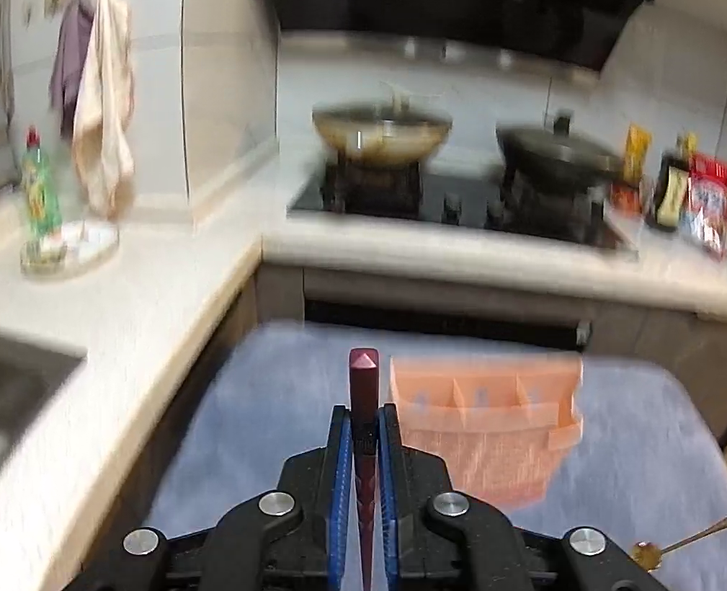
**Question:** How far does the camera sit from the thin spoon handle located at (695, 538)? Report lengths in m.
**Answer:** 0.347 m

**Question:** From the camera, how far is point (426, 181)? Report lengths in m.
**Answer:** 1.135 m

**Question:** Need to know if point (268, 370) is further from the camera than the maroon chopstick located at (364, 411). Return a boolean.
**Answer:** true

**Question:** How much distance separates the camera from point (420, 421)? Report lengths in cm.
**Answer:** 33.0 cm

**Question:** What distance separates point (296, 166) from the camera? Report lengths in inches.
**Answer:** 46.5 in

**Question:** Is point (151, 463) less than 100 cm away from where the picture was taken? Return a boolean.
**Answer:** true

